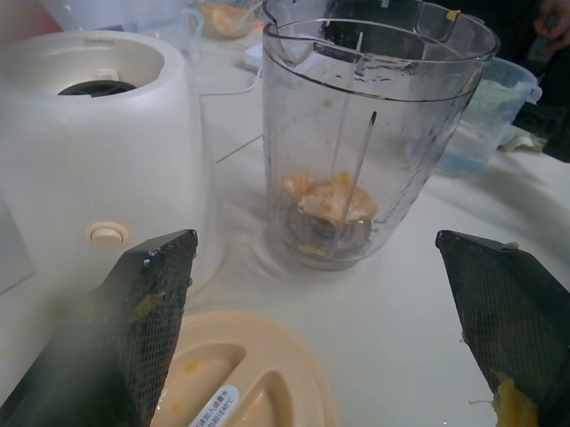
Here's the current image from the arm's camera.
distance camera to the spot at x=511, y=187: 0.389m
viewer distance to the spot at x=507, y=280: 0.069m
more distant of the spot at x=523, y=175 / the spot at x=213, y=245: The spot at x=523, y=175
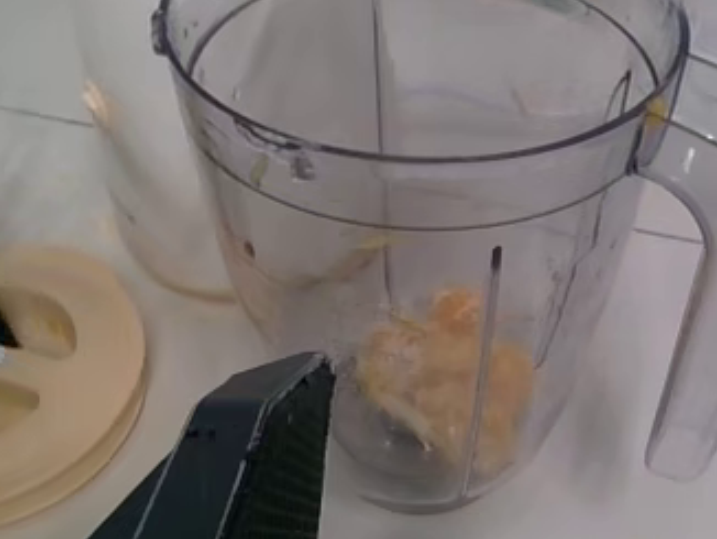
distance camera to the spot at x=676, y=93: 0.203m
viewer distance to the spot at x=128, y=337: 0.362m
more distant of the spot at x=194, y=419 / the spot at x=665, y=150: The spot at x=665, y=150
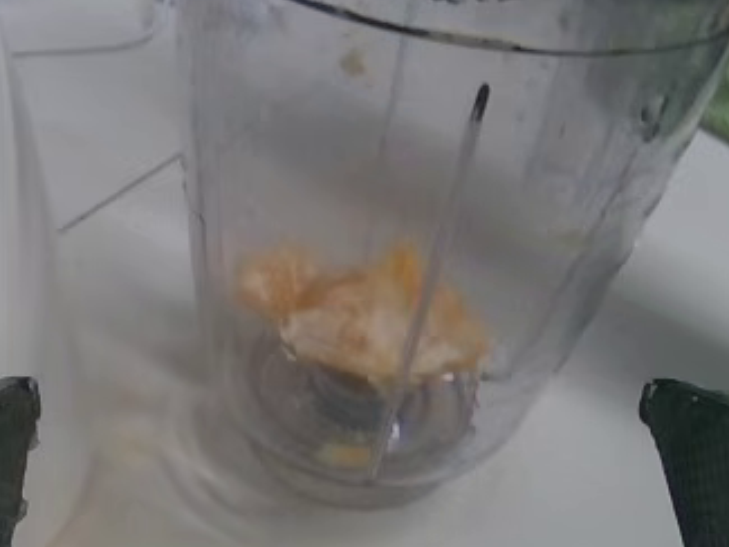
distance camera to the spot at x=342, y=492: 0.251m
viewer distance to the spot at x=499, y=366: 0.228m
